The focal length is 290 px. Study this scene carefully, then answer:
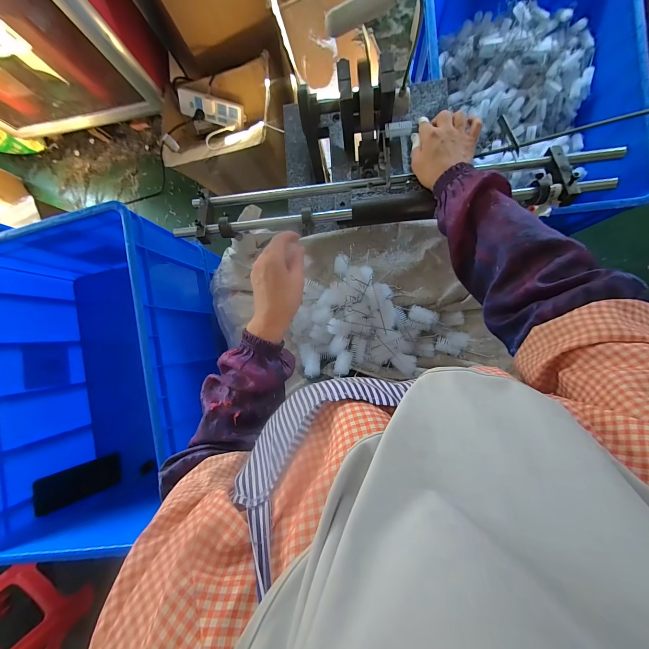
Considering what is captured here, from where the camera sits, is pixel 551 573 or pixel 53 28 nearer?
pixel 551 573

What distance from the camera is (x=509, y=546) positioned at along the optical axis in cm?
13.2

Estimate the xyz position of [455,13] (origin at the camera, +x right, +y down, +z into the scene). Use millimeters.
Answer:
(323, -770, 727)

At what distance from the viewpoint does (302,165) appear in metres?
0.58

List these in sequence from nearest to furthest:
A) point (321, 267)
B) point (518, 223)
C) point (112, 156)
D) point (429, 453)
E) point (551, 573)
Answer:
1. point (551, 573)
2. point (429, 453)
3. point (518, 223)
4. point (321, 267)
5. point (112, 156)

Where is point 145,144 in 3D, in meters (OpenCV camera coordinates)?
(-0.818, -0.825, 1.342)

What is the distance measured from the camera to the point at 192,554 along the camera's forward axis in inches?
7.14

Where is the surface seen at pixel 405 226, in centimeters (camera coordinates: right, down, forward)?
(14.6, -17.7, 53.2)

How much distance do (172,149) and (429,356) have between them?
45.93 inches

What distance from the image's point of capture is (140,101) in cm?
108.3

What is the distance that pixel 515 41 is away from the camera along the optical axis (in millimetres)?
649

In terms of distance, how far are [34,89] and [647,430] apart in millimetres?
2202

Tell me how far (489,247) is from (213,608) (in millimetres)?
400

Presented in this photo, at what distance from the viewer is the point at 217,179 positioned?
1118mm

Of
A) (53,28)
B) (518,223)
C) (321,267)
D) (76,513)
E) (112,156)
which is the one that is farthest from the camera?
(112,156)

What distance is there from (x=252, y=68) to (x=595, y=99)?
3.163 feet

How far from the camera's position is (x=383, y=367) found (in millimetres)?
518

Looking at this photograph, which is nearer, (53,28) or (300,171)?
(300,171)

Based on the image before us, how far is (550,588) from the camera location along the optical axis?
0.381 ft

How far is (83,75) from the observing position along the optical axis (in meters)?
1.06

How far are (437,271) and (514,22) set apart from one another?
61.5 cm

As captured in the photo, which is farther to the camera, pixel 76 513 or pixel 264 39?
pixel 264 39

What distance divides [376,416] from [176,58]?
1.56 m
